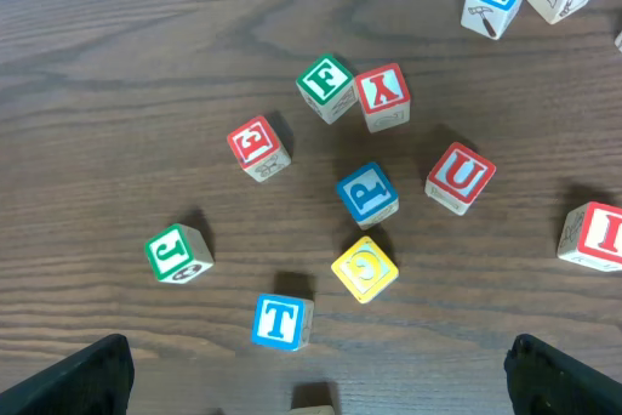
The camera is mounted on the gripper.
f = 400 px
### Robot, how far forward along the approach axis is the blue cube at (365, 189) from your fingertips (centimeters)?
15.7 cm or so.

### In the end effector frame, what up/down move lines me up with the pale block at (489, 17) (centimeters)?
Offset is 7.8 cm up.

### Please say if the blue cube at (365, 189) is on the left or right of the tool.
It's right for the blue cube at (365, 189).

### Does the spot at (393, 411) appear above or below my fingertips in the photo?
The spot at (393, 411) appears below the fingertips in the photo.

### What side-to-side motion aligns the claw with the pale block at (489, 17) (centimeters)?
It comes to 11.6 cm to the right.

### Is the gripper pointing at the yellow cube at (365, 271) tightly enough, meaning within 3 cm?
no

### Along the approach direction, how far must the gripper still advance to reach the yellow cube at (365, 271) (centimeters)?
12.7 cm ahead.

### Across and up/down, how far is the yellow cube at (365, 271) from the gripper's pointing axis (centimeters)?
You'd move 3.0 cm to the right and 5.9 cm down.

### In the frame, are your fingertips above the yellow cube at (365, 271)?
No.

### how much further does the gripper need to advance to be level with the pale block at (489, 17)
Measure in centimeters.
Around 22.3 cm to go.

